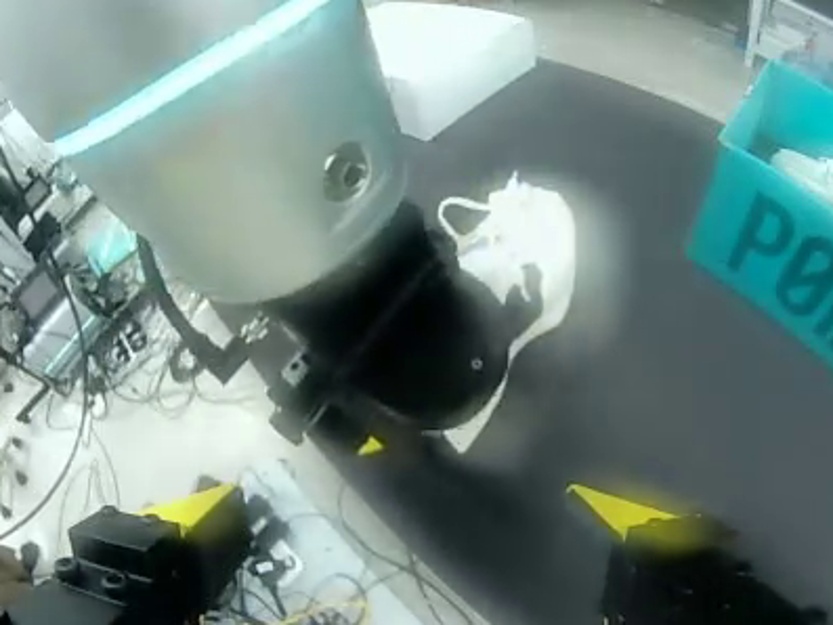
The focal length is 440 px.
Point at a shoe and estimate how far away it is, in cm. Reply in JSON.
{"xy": [519, 252], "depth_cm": 36.6}
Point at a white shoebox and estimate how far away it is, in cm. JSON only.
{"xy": [450, 55], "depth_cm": 55.0}
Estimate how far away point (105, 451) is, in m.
1.43
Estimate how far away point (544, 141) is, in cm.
55.0
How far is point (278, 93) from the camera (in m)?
0.08
